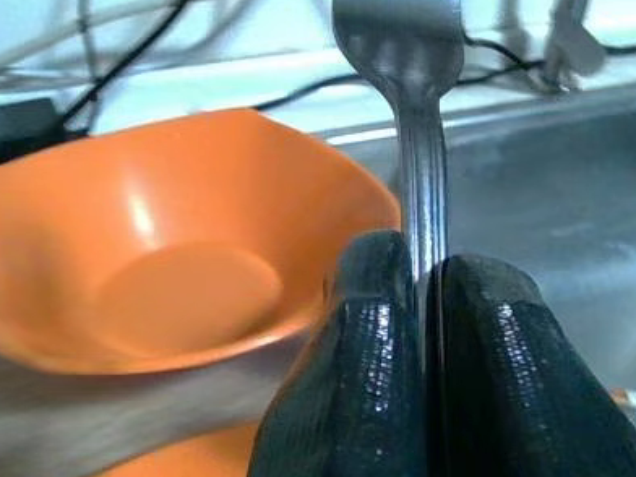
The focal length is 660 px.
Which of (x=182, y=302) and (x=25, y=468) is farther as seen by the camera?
(x=182, y=302)

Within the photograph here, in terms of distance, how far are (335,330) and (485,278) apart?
2.1 cm

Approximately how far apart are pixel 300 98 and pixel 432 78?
39.2 centimetres

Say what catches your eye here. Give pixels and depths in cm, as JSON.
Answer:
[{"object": "fork", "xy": [406, 7], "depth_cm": 12.2}]

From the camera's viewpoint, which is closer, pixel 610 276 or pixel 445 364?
pixel 445 364

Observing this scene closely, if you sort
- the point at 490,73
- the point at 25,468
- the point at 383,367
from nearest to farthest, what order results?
the point at 383,367, the point at 25,468, the point at 490,73

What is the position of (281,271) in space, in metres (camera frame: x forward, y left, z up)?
(0.340, 0.018, -0.017)

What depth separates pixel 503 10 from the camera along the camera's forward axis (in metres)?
0.552

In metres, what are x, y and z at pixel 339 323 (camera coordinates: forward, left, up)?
(0.073, -0.003, -0.009)

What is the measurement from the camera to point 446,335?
0.266 ft

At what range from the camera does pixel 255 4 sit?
471 mm

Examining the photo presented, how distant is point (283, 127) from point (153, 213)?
83 mm

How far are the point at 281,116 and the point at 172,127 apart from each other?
13.5 centimetres

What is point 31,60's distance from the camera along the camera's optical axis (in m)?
0.433

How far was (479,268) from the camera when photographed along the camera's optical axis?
0.273 feet

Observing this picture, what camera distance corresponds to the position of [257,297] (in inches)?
12.90

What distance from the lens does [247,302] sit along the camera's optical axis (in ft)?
1.064

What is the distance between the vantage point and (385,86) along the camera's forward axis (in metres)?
0.120
